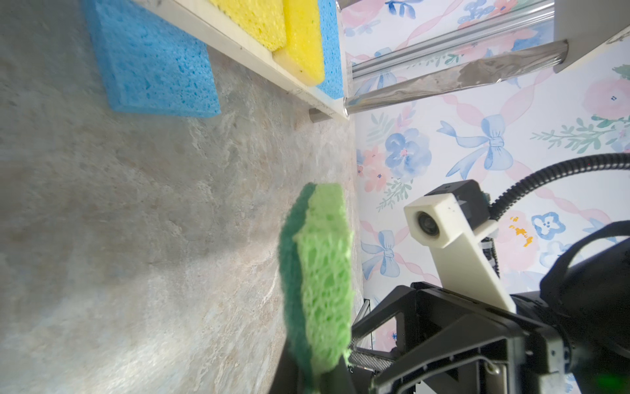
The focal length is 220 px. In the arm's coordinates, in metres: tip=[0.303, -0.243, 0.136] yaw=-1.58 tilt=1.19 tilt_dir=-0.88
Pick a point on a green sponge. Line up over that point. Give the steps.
Green sponge: at (313, 324)
Going straight down, the gripper lands at: (144, 298)
Offset right in the picture ≈ -0.029 m (measured parallel to the ground, though from here the point appears right of the landing spot)
Offset up in the picture ≈ 0.013 m (measured parallel to the ground, though from here the point appears below the landing spot)
Picture right, in the arm's axes = (cos(yaw), sin(yaw)) = (cos(-1.58), sin(-1.58)) = (-0.009, -1.000)
Picture up, in the arm's axes = (-sin(yaw), cos(yaw)) = (1.000, -0.009)
Move = offset right * picture right + offset up * picture up = -0.029 * (-0.009, -1.000) + 0.013 * (1.000, -0.009) = (0.013, 0.029) m
Goal = tip + move = (0.303, -0.243) + (0.013, 0.029) = (0.316, -0.214) m
Length of the move = sqrt(0.013^2 + 0.029^2) = 0.032 m
Lined up before the move (within 0.02 m)? 0.032 >= 0.02, so no
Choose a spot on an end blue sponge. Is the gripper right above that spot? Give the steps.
End blue sponge: at (154, 63)
Going straight down, the gripper lands at: (144, 298)
Offset right in the picture ≈ -0.021 m (measured parallel to the ground, though from here the point appears right of the landing spot)
Offset up in the picture ≈ 0.147 m
Picture right, in the arm's axes = (cos(yaw), sin(yaw)) = (cos(-1.58), sin(-1.58)) = (-0.009, -1.000)
Picture up, in the arm's axes = (-sin(yaw), cos(yaw)) = (1.000, -0.009)
Move = offset right * picture right + offset up * picture up = -0.021 * (-0.009, -1.000) + 0.147 * (1.000, -0.009) = (0.147, 0.020) m
Goal = tip + move = (0.303, -0.243) + (0.147, 0.020) = (0.450, -0.223) m
Length of the move = sqrt(0.147^2 + 0.020^2) = 0.148 m
Lined up (within 0.02 m)? 0.148 >= 0.02, so no
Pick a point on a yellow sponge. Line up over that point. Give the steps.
Yellow sponge: at (300, 56)
Going straight down, the gripper lands at: (144, 298)
Offset right in the picture ≈ 0.057 m
Offset up in the picture ≈ 0.186 m
Picture right, in the arm's axes = (cos(yaw), sin(yaw)) = (cos(-1.58), sin(-1.58)) = (-0.009, -1.000)
Picture up, in the arm's axes = (-sin(yaw), cos(yaw)) = (1.000, -0.009)
Move = offset right * picture right + offset up * picture up = 0.057 * (-0.009, -1.000) + 0.186 * (1.000, -0.009) = (0.185, -0.059) m
Goal = tip + move = (0.303, -0.243) + (0.185, -0.059) = (0.488, -0.302) m
Length of the move = sqrt(0.185^2 + (-0.059)^2) = 0.194 m
Lined up before the move (within 0.02 m)? 0.194 >= 0.02, so no
